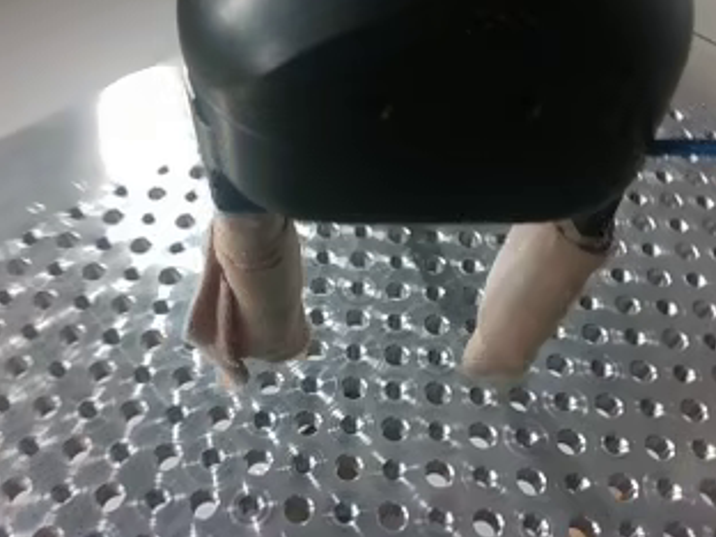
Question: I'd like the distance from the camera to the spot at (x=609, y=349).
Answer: 24.7 cm

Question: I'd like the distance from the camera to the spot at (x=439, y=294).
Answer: 26.2 cm

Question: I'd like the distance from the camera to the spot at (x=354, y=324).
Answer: 25.5 cm

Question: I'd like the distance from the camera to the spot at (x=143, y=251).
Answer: 27.0 cm

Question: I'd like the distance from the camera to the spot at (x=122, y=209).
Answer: 28.2 cm

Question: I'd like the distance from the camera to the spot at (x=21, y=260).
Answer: 26.4 cm

